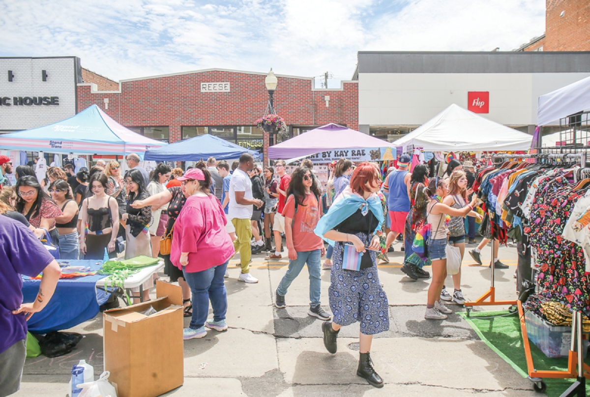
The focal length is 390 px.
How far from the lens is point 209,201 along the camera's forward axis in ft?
13.2

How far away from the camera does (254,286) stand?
6.03 m

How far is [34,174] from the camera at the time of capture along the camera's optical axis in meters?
7.77

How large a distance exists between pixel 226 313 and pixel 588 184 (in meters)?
3.96

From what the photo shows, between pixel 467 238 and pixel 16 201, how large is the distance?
953 cm

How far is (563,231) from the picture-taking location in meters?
3.03

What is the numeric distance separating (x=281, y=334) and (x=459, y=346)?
1883 mm

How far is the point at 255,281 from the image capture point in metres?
6.13

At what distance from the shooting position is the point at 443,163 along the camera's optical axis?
1095cm

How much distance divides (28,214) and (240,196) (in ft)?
8.72

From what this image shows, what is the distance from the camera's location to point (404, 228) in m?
7.02

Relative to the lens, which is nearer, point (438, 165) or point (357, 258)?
point (357, 258)

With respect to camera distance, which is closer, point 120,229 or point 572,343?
point 572,343

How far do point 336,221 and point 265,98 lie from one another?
15524mm

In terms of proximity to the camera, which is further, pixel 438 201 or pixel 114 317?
pixel 438 201

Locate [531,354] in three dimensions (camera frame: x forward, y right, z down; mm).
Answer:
(3752, 2291, 1509)

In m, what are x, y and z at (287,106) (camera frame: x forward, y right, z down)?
(18.00, -0.33, -4.29)

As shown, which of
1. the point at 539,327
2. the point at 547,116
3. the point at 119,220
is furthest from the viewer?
the point at 119,220

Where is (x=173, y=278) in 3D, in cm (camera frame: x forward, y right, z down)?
(475, -148, 98)

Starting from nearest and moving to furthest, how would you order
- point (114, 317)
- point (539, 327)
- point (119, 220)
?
point (114, 317) → point (539, 327) → point (119, 220)

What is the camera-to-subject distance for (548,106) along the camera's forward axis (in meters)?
4.51

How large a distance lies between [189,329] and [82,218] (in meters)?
2.39

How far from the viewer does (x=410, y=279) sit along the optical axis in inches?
249
